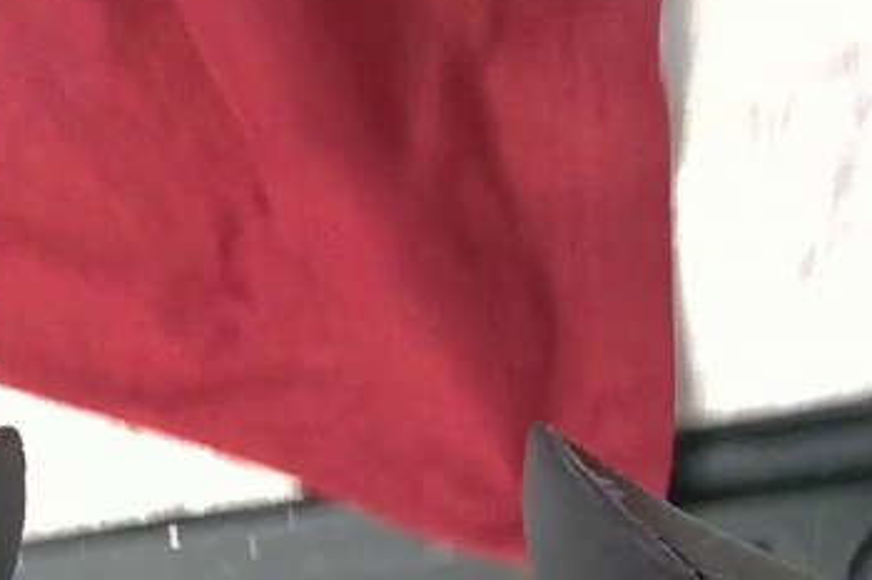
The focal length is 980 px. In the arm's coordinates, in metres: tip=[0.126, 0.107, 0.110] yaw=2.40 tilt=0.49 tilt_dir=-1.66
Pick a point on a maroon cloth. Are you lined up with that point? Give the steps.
Maroon cloth: at (198, 90)
Going straight down, the gripper lands at: (404, 246)
Error right in the picture: about -0.056 m
Error up in the picture: about 0.029 m
Picture right, in the arm's axes = (cos(yaw), sin(yaw)) = (cos(2.40), sin(2.40)) = (-0.737, 0.675)
Picture up, in the arm's axes = (-sin(yaw), cos(yaw)) = (-0.675, -0.737)
Move = error right * picture right + error up * picture up = -0.056 * (-0.737, 0.675) + 0.029 * (-0.675, -0.737) = (0.022, -0.059) m
Goal = tip + move = (0.126, 0.107) + (0.022, -0.059) = (0.148, 0.048) m
Length of the move = sqrt(0.022^2 + (-0.059)^2) = 0.063 m
Lined up (within 0.02 m)? 0.063 >= 0.02, so no
